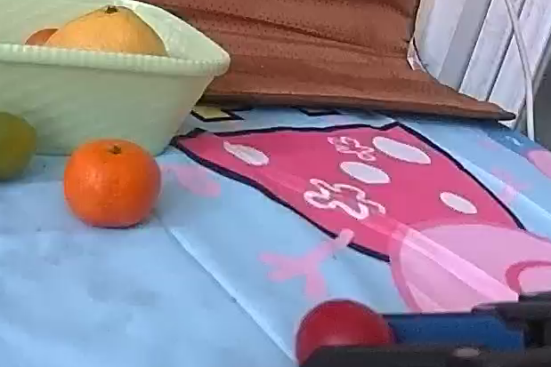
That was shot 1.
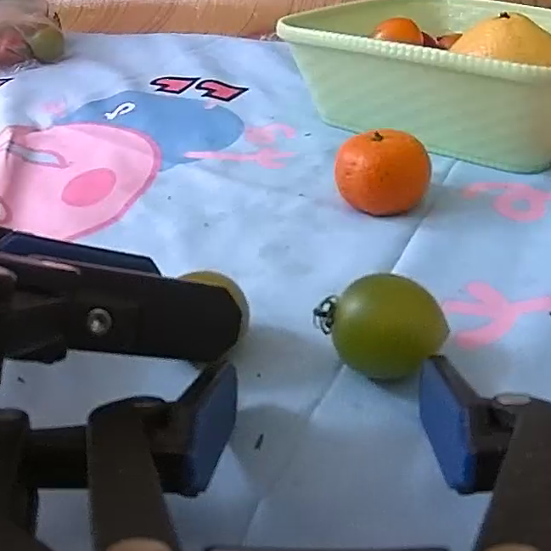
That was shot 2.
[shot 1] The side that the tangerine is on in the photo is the left.
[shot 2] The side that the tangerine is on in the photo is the right.
